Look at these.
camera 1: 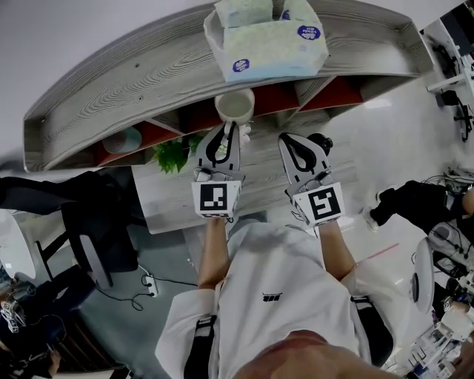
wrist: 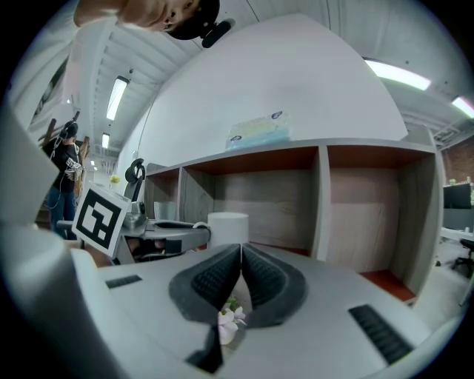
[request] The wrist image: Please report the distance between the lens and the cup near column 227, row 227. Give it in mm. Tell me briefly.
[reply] About 180 mm.
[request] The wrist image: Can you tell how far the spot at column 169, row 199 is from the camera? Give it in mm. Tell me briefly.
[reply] Around 503 mm.
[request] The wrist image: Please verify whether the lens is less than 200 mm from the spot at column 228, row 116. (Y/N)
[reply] N
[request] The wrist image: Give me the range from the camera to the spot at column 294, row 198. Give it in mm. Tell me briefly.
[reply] It's roughly 257 mm from the lens.
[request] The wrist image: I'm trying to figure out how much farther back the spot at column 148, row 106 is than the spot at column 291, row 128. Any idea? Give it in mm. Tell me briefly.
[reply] Roughly 1031 mm.
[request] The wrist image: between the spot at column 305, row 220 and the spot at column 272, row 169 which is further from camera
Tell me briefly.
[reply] The spot at column 272, row 169 is deeper.
